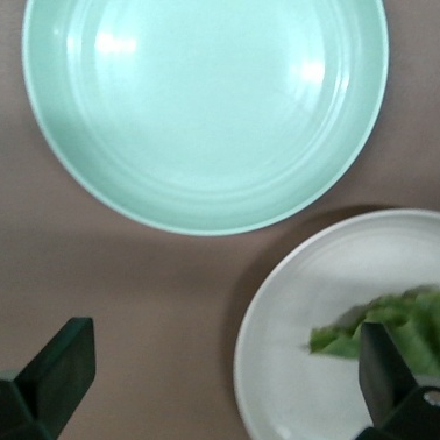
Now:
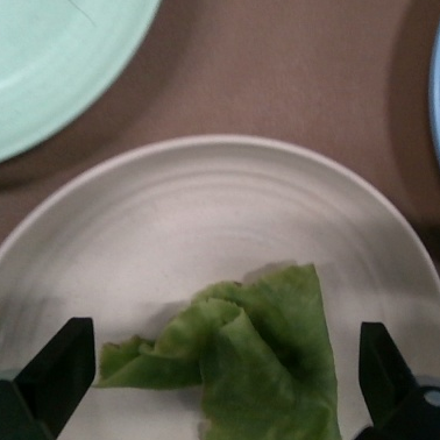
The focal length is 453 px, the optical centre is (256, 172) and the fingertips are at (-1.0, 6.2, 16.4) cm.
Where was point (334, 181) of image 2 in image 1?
out of view
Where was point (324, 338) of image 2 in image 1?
out of view
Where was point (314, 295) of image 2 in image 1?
out of view
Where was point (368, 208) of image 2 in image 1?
out of view
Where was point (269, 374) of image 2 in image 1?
[423, 359]
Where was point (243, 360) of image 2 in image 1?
[408, 349]
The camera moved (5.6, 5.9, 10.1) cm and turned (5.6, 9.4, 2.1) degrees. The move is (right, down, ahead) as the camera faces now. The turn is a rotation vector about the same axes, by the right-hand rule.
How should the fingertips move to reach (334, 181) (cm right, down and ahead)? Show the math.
Same point in image 1: out of view, so can't triangulate
Depth by eye ≈ 18.6 cm
Right of the camera = (x - centre x) · depth / focal length = (334 - 256) · 18.6 / 453 = 3.2 cm
Down from the camera = (y - centre y) · depth / focal length = (181 - 172) · 18.6 / 453 = 0.4 cm
From the fingertips = (right, down, depth) - fingertips = (3.2, 0.4, 18.6) - (-1.0, 6.2, 16.4) = (4.2, -5.8, 2.2) cm
Between the fingers? no
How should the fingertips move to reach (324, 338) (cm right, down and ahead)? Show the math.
Same point in image 1: out of view, so can't triangulate
Depth by eye ≈ 18.4 cm
Right of the camera = (x - centre x) · depth / focal length = (324 - 256) · 18.4 / 453 = 2.8 cm
Down from the camera = (y - centre y) · depth / focal length = (338 - 172) · 18.4 / 453 = 6.7 cm
From the fingertips = (right, down, depth) - fingertips = (2.8, 6.7, 18.4) - (-1.0, 6.2, 16.4) = (3.8, 0.5, 2.0) cm
Between the fingers? no
